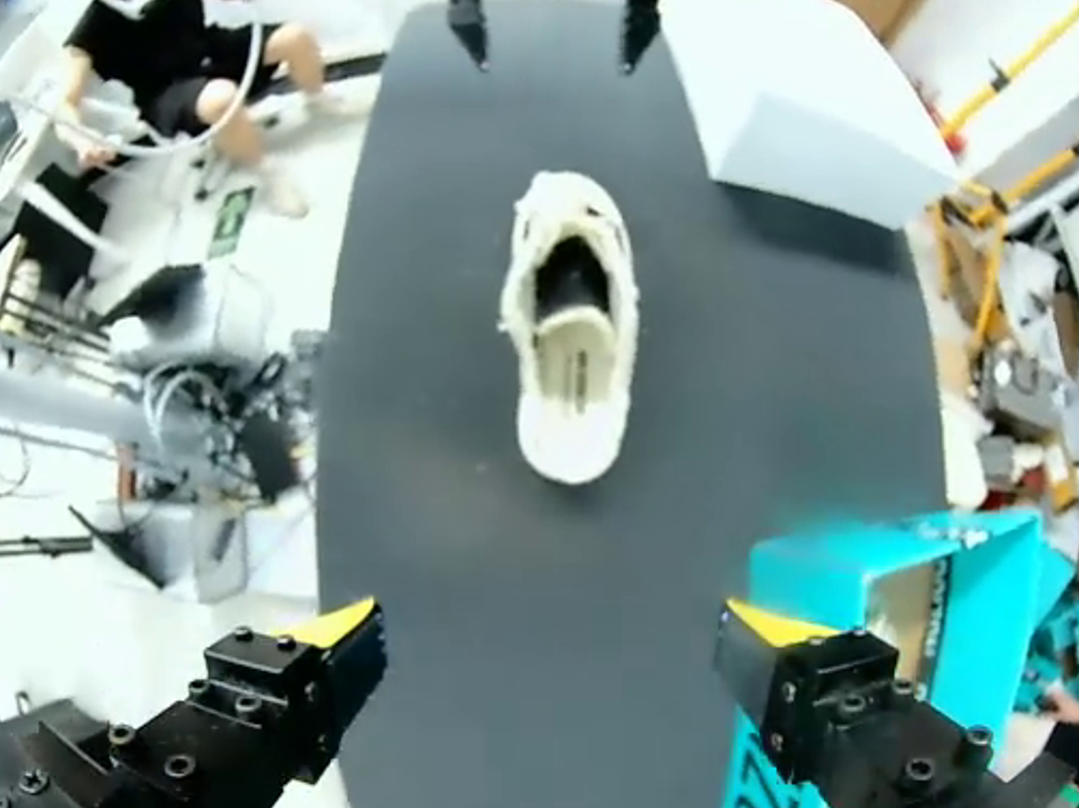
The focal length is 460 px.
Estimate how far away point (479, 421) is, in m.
0.363
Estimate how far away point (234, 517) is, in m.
0.879
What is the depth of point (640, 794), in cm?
34.2
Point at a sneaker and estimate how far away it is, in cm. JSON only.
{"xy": [567, 333], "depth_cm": 31.6}
